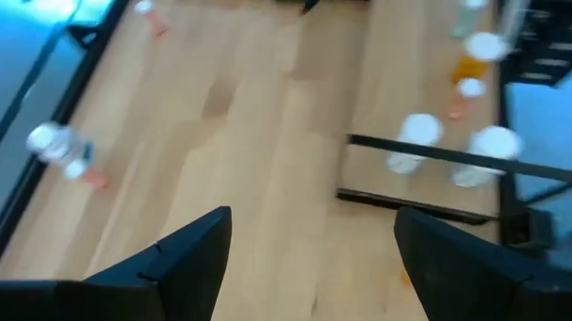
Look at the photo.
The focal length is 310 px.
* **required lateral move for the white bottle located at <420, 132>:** right
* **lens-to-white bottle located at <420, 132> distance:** 33.8 centimetres
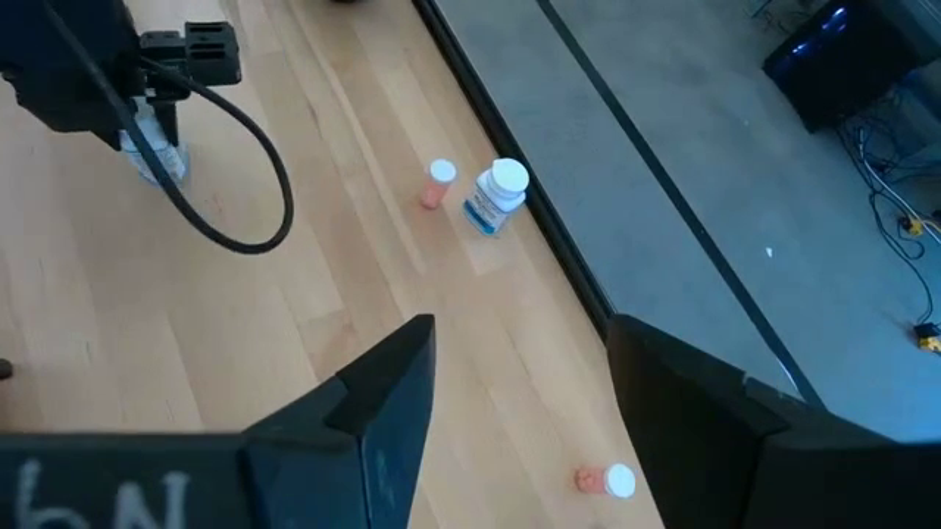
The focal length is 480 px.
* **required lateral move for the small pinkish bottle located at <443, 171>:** left
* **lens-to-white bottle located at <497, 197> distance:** 47.9 centimetres
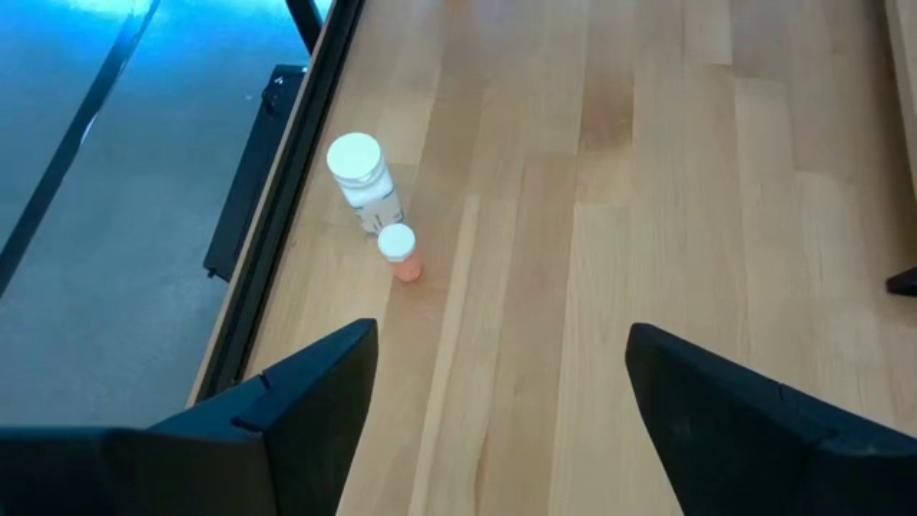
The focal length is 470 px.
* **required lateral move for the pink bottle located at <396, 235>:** left
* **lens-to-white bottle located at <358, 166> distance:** 32.7 centimetres
